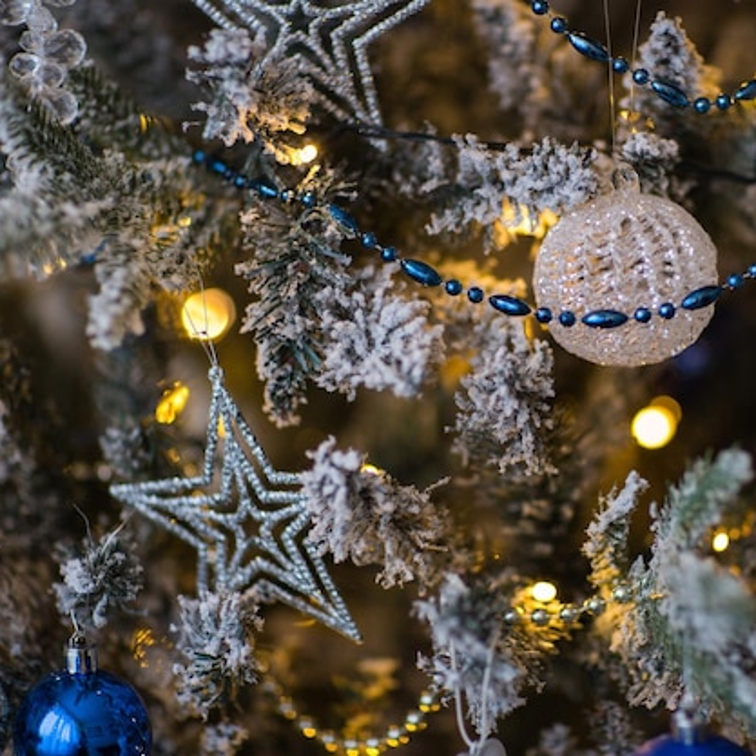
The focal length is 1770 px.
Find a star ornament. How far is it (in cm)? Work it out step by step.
Location: (243, 519)
Opposite edges: (211, 370), (352, 639)
Apparent size = sqrt((352 - 211)**2 + (639 - 370)**2) = 304 px
True size ~ 14.0 cm
Distance from the camera = focal length * true size / apparent size = 1770 * 14.0 / 304 = 81.5 cm
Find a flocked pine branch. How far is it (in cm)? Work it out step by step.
Location: (376, 519)
Opposite edges: (309, 470), (445, 571)
Apparent size = sqrt((445 - 309)**2 + (571 - 470)**2) = 169 px
True size ~ 7.4 cm
Distance from the camera = focal length * true size / apparent size = 1770 * 7.4 / 169 = 77.5 cm
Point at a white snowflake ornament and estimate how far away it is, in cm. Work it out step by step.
Location: (626, 278)
Opposite edges: (593, 361), (655, 196)
Apparent size = sqrt((655 - 593)**2 + (361 - 196)**2) = 176 px
True size ~ 7.7 cm
Distance from the camera = focal length * true size / apparent size = 1770 * 7.7 / 176 = 77.4 cm
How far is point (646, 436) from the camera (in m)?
0.974
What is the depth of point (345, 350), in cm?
76.4
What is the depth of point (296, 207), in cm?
81.1
